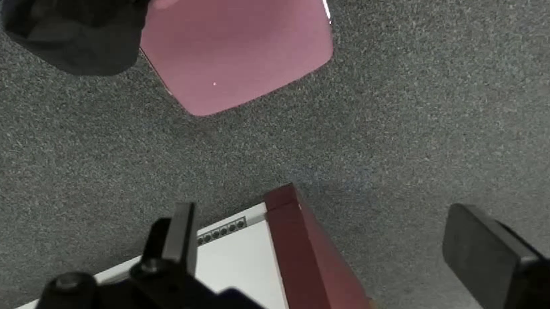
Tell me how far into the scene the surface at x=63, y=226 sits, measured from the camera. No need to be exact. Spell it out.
Two hundred sixteen centimetres.

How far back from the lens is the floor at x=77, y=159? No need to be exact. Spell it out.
One hundred eighty-seven centimetres.

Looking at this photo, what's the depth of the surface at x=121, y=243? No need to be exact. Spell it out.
Two hundred thirty-seven centimetres.

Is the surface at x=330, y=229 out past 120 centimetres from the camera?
Yep.

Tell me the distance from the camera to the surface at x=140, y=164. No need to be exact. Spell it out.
One hundred ninety-seven centimetres.

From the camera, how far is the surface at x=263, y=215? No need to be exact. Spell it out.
Two hundred twenty-six centimetres.

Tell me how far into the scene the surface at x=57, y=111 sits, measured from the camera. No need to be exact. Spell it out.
One hundred sixty-seven centimetres.

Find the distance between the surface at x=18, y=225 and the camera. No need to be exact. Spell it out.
Two hundred nine centimetres.

